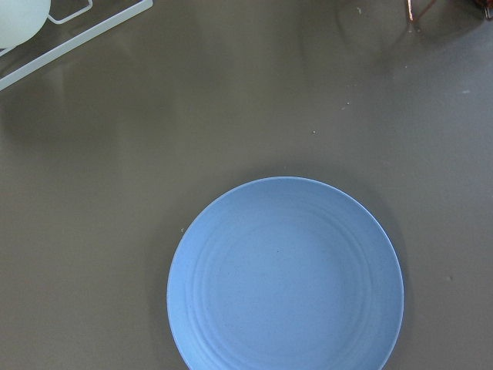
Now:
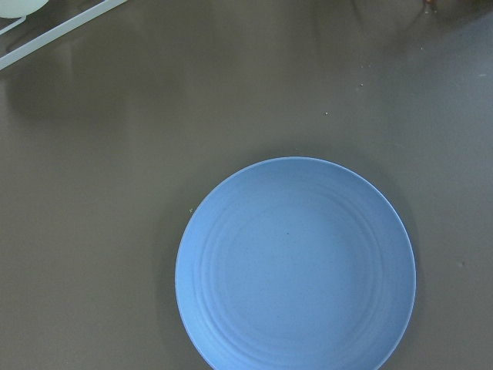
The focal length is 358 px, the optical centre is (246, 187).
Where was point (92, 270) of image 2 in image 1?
[86, 291]
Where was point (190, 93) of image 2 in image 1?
[180, 114]
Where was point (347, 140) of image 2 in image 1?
[335, 158]
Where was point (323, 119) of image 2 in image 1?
[311, 137]
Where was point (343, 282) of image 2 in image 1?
[333, 298]
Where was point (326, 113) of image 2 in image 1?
[313, 132]
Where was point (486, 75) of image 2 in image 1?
[470, 91]
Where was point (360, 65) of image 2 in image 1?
[347, 85]
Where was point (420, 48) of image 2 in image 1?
[405, 66]
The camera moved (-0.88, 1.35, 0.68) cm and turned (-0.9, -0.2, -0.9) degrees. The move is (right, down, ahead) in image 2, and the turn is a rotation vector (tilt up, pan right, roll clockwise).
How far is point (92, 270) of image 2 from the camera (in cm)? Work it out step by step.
Match in image 1: (86, 291)
Lens distortion: small
With the camera's turn undone = (86, 291) rotated by (0.9, 0.2, 0.9) degrees = (87, 282)
Parallax in y = 282 - 270 = 12 px
Pixels from centre = 282 - 187 = 95 px
Depth = (focal length × move down - pixels from centre × move ahead) / parallax = (358 × 1.35 - 95 × 0.68) / 12 = (483.3 - 64.6) / 12 = 418.7 / 12 = 34.9 cm
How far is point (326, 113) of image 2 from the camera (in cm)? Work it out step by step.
Match in image 1: (313, 132)
Lens distortion: small
With the camera's turn undone = (313, 132) rotated by (0.9, 0.2, 0.9) degrees = (315, 127)
Parallax in y = 127 - 113 = 14 px
Pixels from centre = 127 - 187 = -60 px
Depth = (focal length × move down - pixels from centre × move ahead) / parallax = (358 × 1.35 - (-60) × 0.68) / 14 = (483.3 - (-40.8)) / 14 = 524.1 / 14 = 37.4 cm
